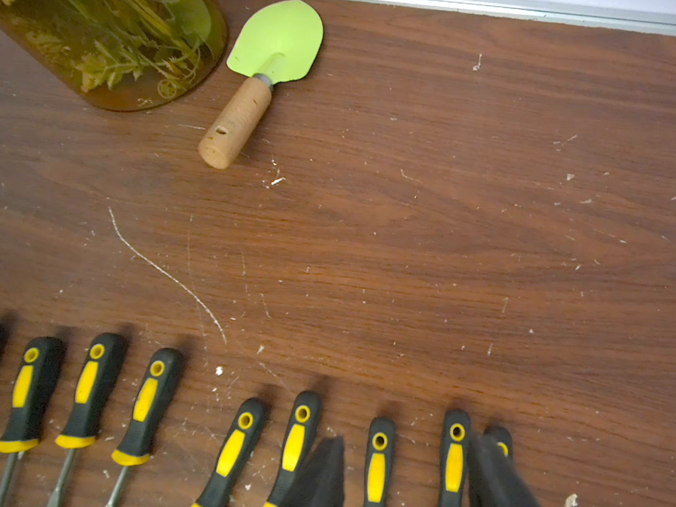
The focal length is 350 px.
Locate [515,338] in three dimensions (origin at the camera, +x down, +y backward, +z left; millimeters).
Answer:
(53, -218, -121)

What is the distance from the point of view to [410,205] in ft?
0.878

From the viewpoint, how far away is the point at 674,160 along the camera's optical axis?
0.250 m

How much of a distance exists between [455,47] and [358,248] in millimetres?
218

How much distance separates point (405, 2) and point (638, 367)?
37.3 centimetres

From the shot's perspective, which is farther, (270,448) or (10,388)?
(10,388)

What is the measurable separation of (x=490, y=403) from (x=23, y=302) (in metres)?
0.337

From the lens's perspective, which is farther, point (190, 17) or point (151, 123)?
point (151, 123)

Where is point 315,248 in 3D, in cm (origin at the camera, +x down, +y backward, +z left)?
(-0.3, -26.6, 1.4)

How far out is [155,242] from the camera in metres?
0.289

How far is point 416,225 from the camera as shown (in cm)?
26.1

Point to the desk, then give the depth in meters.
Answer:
[577, 271], 0.228 meters

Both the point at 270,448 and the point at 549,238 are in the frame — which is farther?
the point at 549,238

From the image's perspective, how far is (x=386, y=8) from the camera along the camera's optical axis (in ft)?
1.171

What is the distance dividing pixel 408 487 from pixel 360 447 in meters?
0.035

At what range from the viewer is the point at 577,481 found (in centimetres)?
18.3

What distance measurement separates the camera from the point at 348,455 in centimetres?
20.9

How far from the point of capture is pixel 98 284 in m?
0.282
